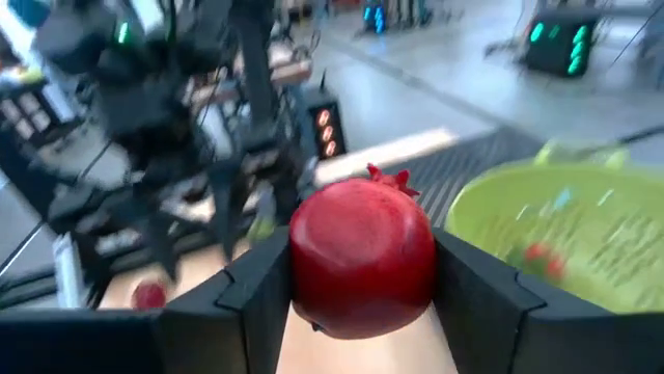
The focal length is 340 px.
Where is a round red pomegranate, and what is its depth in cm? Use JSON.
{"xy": [363, 247], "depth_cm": 9.0}
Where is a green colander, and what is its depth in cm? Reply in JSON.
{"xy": [582, 207], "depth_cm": 25.1}
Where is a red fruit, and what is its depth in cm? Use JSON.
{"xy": [148, 296], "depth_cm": 50.0}
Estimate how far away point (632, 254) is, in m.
0.227
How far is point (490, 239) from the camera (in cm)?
25.5
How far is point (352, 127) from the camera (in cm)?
295.8
